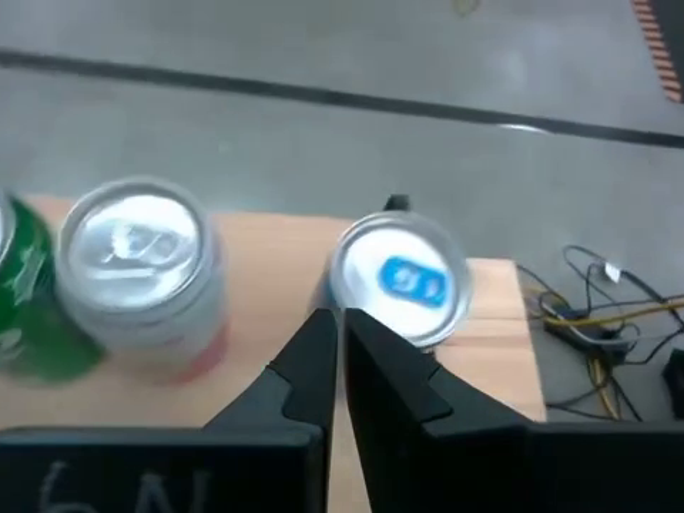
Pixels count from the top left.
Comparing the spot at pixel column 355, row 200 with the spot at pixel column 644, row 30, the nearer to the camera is the spot at pixel column 355, row 200.
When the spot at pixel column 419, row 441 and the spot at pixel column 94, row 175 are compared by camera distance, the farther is the spot at pixel column 94, row 175.
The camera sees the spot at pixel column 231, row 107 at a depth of 5 ft.
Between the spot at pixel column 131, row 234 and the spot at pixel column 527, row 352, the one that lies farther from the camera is the spot at pixel column 527, row 352.
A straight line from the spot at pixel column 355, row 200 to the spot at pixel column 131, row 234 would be 5 ft long.
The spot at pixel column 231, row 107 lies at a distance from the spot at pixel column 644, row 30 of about 7 ft.
